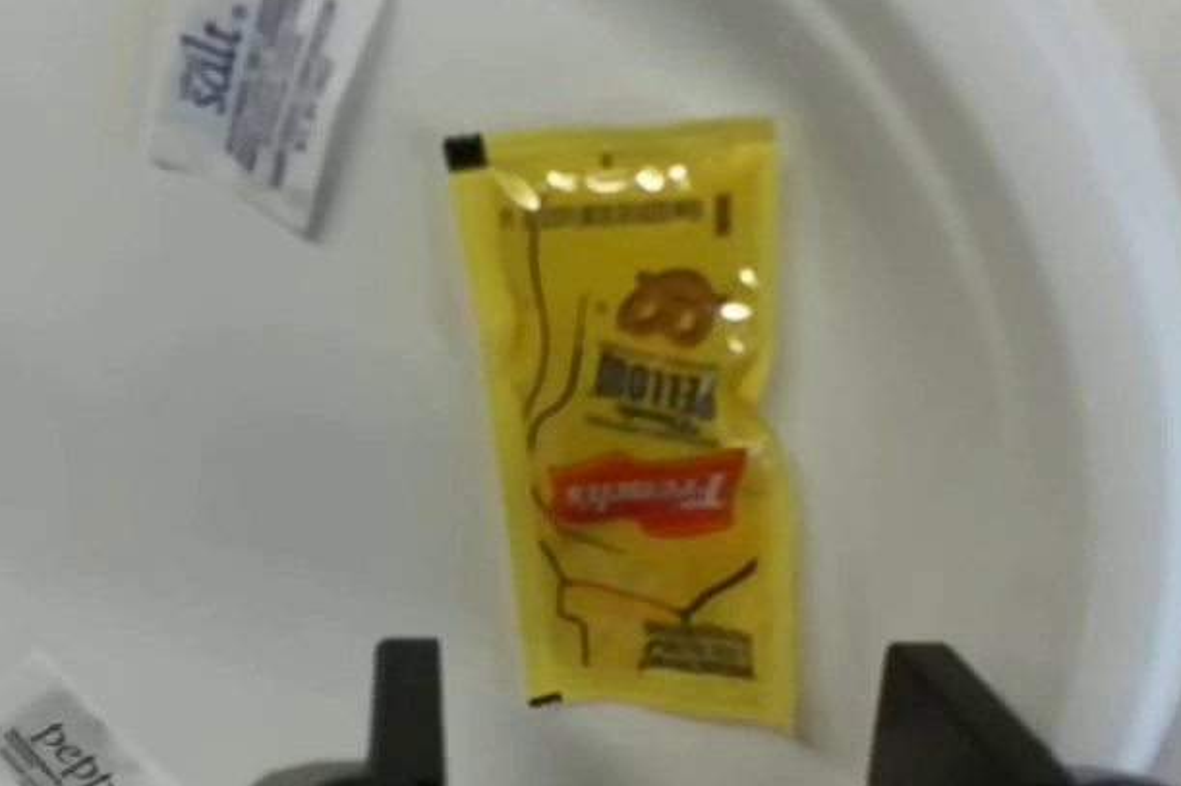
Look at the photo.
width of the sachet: 34mm
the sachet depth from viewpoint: 173mm
